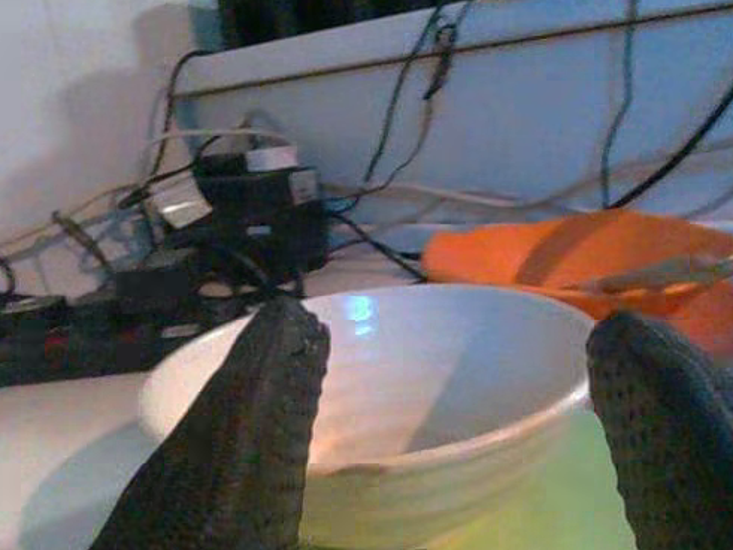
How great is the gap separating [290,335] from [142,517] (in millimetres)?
35

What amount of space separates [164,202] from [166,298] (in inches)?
7.92

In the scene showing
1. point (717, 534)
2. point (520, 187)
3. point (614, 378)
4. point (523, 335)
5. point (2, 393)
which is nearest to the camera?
point (717, 534)

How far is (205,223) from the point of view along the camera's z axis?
0.606m

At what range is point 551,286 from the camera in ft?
1.410

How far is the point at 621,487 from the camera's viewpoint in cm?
8.9

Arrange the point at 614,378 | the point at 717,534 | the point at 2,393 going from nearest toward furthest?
the point at 717,534
the point at 614,378
the point at 2,393

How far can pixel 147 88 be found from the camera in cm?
73.8

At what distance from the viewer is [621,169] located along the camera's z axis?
0.486 meters

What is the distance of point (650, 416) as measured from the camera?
76mm

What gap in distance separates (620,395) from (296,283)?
0.428 meters

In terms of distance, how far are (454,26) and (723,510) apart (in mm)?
523

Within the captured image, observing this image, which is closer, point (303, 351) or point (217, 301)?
point (303, 351)

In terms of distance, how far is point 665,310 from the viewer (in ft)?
1.016

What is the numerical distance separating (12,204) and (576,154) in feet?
1.767

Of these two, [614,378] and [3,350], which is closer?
[614,378]

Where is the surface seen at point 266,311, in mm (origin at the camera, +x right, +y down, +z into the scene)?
(-16, 6, 99)

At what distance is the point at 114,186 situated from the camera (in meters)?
0.706

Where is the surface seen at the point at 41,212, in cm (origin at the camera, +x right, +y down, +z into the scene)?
(-33.0, -6.2, 64.0)

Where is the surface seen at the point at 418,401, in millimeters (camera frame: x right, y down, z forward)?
(23, 55, 261)

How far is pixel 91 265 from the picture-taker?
0.676 metres

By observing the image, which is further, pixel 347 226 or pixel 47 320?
pixel 347 226
